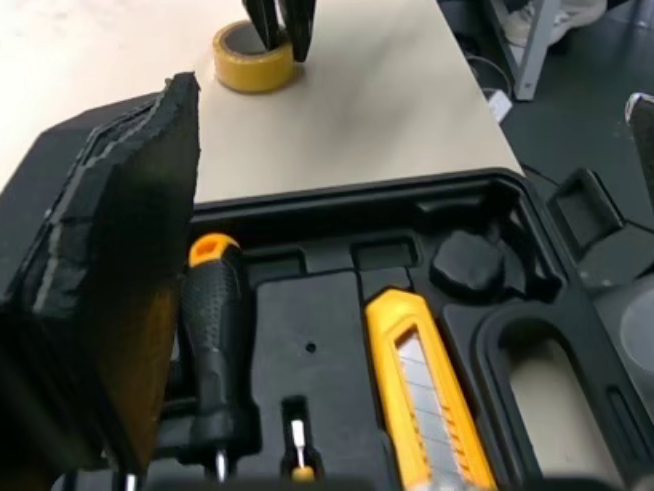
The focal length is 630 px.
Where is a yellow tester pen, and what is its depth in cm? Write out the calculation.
Pixel: (429, 421)
Edges: (384, 409), (457, 385)
Apparent span = √((457 − 384)² + (409 − 385)²) = 77 px
Real span ≈ 2.8 cm
Depth = focal length × real span ÷ apparent span = 630 × 2.8 ÷ 77 = 22.9 cm
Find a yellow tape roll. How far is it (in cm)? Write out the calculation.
Pixel: (248, 67)
Edges: (215, 56), (291, 56)
Apparent span = 291 − 215 = 76 px
Real span ≈ 4.5 cm
Depth = focal length × real span ÷ apparent span = 630 × 4.5 ÷ 76 = 37.3 cm
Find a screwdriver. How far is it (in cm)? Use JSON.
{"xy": [219, 304], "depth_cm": 24.0}
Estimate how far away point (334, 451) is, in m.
0.20
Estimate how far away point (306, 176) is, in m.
0.32
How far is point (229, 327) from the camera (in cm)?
23.5
